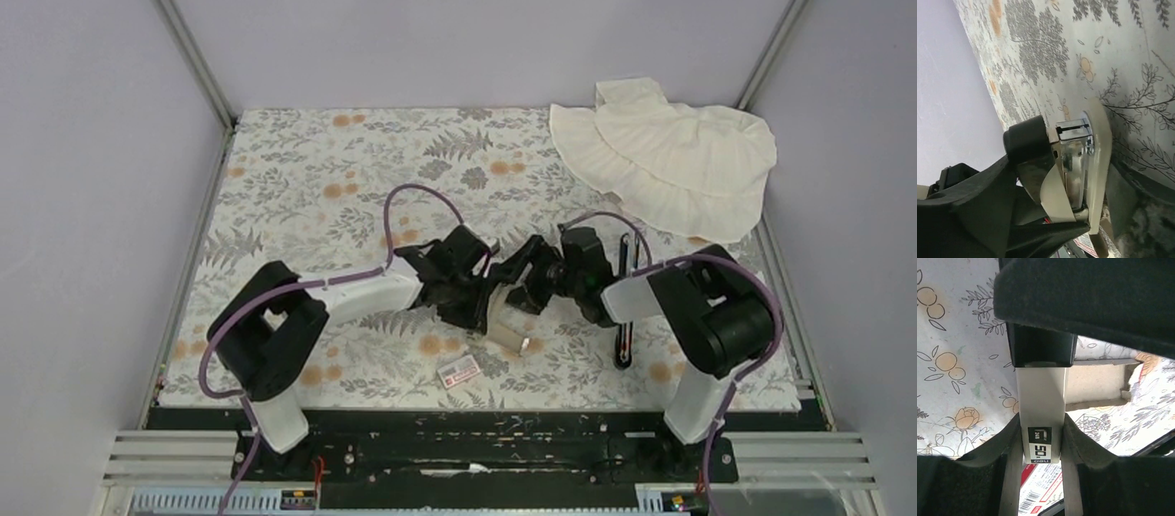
Depth of the stapler near <1095, 156> from the viewer? 118 millimeters
Tell me how far into the scene the spot at pixel <953, 233> sits, measured from the camera. 64 millimeters
How far back from the lens is the spot at pixel <950, 27>? 637 millimeters
